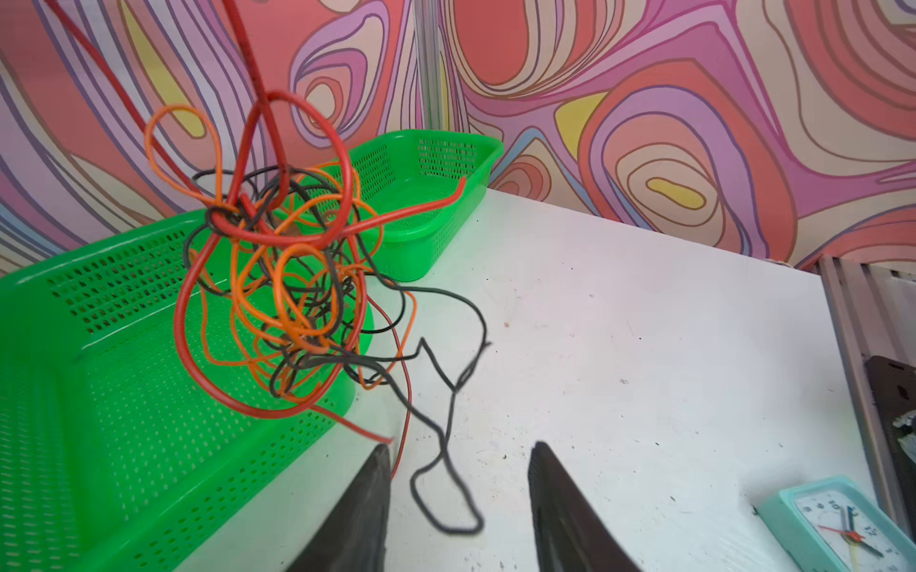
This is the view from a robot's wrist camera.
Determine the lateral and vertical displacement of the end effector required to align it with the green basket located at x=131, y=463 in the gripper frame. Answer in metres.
left: 0.286, down: 0.171
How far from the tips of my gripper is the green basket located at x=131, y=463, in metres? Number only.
0.354
